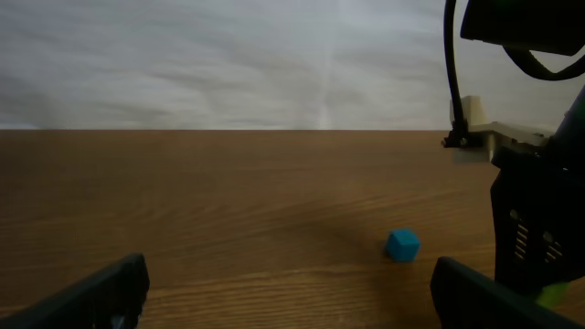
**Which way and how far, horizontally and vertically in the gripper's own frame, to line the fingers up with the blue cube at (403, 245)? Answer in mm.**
122 millimeters right / 161 millimeters down

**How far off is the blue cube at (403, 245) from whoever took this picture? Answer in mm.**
341 millimeters

